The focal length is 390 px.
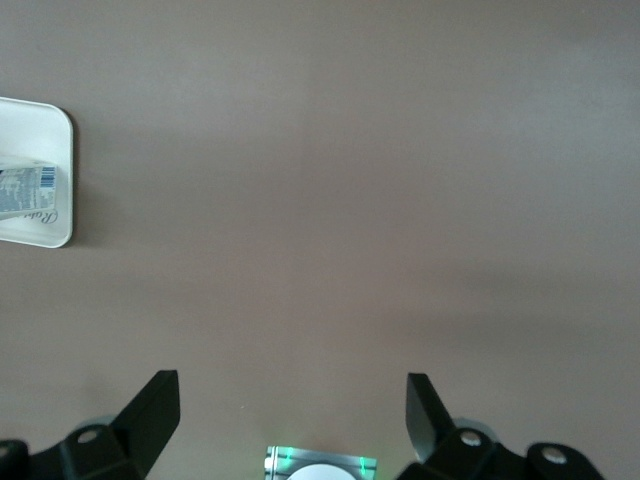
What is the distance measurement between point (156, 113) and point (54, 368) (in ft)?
1.582

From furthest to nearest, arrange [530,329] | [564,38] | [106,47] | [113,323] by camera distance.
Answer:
[113,323] → [530,329] → [106,47] → [564,38]

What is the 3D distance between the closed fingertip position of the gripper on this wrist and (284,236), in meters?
0.440

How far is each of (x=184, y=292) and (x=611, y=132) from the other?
0.676 meters

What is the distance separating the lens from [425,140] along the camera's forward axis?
55.3cm

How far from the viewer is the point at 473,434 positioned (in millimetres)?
104

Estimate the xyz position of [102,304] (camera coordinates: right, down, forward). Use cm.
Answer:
(-36.7, 10.5, 64.1)

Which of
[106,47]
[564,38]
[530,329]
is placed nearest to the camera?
[564,38]

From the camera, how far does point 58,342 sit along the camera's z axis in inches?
26.05

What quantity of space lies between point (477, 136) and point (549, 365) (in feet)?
1.253

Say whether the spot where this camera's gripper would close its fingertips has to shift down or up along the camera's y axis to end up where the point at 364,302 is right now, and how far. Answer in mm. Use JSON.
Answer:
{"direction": "down", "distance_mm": 36}

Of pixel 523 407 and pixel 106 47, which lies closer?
pixel 106 47

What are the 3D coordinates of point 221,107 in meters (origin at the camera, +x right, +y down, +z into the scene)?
(-0.147, -0.195, 0.561)

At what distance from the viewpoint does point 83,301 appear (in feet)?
2.108

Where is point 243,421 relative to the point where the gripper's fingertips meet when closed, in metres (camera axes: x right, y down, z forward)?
(-0.127, 0.255, 0.509)

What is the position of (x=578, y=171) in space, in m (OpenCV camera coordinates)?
(0.366, -0.100, 0.549)

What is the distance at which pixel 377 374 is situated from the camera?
25.06 inches

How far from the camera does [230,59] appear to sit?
1.791 ft

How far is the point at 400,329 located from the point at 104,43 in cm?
61.4

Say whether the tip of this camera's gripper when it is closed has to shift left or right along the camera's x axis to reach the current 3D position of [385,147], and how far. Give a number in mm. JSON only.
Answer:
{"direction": "right", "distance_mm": 102}

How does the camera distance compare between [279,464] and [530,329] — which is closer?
[530,329]

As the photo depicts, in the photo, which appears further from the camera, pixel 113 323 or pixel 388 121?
pixel 113 323

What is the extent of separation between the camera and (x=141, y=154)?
583 millimetres

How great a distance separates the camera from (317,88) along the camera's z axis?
547 millimetres

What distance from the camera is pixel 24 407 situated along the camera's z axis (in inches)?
27.36

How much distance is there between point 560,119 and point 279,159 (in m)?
0.401

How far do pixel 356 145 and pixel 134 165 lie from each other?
33.8 centimetres
